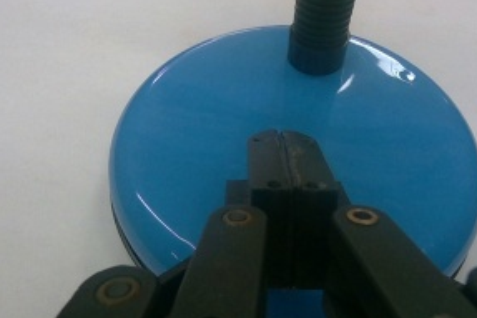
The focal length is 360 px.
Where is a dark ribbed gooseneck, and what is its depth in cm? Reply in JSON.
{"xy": [324, 17], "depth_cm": 13.4}
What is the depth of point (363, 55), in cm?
16.0
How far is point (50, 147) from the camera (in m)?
0.157
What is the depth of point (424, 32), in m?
0.214
